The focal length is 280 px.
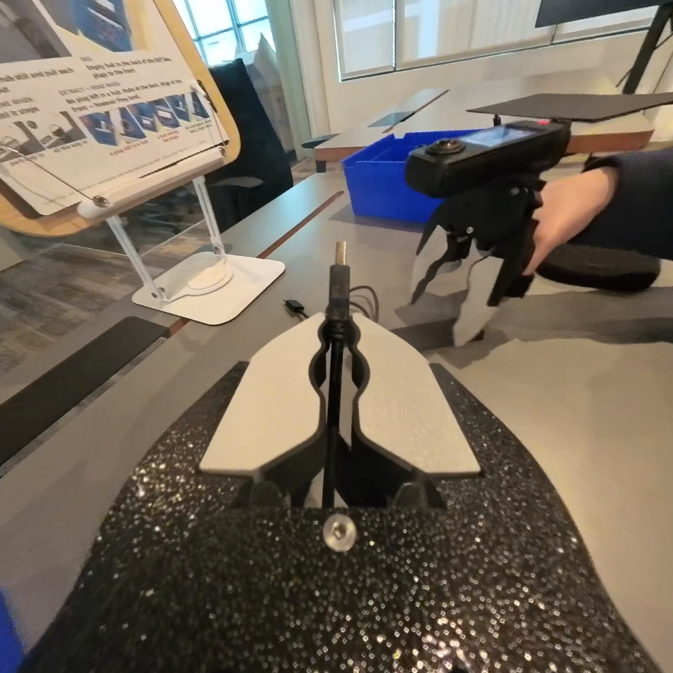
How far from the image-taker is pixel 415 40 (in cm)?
304.0

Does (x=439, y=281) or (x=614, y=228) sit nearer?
(x=614, y=228)

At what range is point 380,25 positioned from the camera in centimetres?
309.3

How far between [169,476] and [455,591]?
0.192 feet

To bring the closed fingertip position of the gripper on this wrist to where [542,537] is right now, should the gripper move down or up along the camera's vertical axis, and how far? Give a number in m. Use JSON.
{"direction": "down", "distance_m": 0.047}

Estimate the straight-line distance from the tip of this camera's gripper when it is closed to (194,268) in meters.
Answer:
0.457

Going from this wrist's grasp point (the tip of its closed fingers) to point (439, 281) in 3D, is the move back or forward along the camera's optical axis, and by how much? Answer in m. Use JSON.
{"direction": "forward", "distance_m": 0.245}

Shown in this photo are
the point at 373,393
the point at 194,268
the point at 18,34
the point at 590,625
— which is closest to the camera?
the point at 590,625

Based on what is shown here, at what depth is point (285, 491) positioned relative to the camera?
72mm

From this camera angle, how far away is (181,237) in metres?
2.533

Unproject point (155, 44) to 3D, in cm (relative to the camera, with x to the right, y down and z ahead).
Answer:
(-22.5, -36.3, 35.0)

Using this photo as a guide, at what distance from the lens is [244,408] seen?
0.078 metres

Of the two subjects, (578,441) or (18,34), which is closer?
(578,441)

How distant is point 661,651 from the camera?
14.1 centimetres

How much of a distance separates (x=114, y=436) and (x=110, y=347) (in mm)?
163

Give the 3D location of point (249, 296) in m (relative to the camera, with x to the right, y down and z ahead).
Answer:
(-0.130, -0.059, 0.422)

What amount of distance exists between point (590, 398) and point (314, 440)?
0.921ft

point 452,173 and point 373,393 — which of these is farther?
point 452,173

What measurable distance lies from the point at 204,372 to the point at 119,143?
273 mm

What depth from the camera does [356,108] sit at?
3.639 meters

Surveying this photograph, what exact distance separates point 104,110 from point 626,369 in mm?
585

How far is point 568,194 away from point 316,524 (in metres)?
0.315

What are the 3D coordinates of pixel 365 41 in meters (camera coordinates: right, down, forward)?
(0.331, -3.380, 3.232)

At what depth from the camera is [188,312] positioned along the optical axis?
0.411 metres

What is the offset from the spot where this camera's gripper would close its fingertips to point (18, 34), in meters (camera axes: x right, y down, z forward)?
(-0.289, -0.264, 0.112)

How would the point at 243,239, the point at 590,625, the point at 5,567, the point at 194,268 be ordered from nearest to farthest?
the point at 590,625 → the point at 5,567 → the point at 194,268 → the point at 243,239

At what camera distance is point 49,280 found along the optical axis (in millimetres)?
2280
